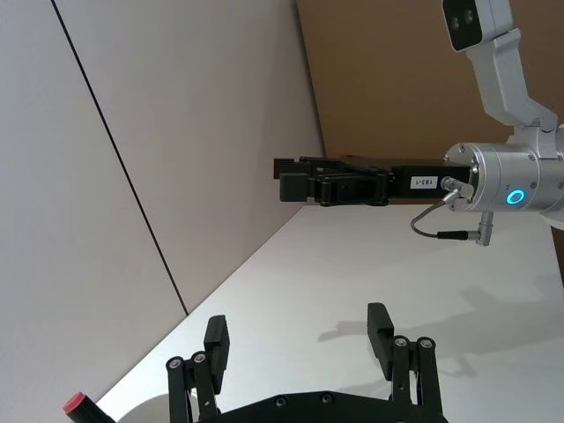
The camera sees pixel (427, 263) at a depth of 596 mm.
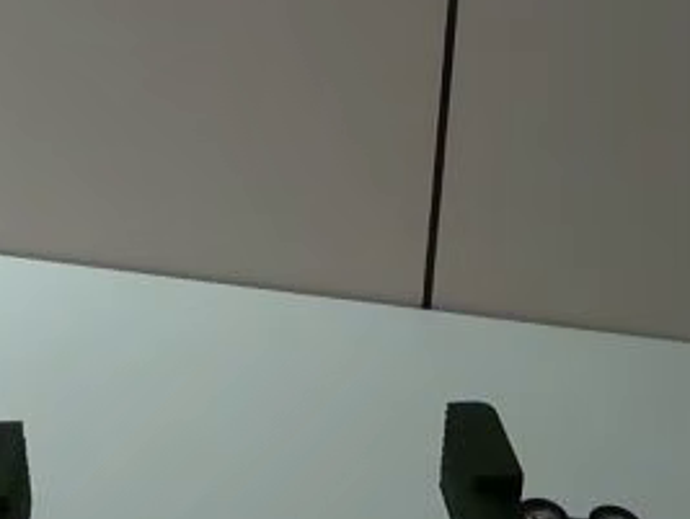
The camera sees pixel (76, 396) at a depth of 482 mm.
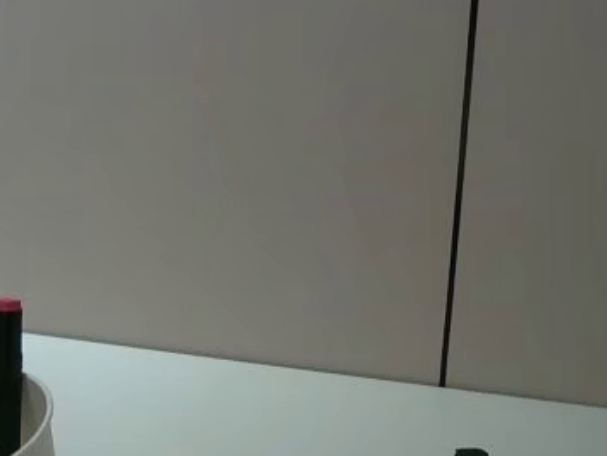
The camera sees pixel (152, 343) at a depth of 584 mm.
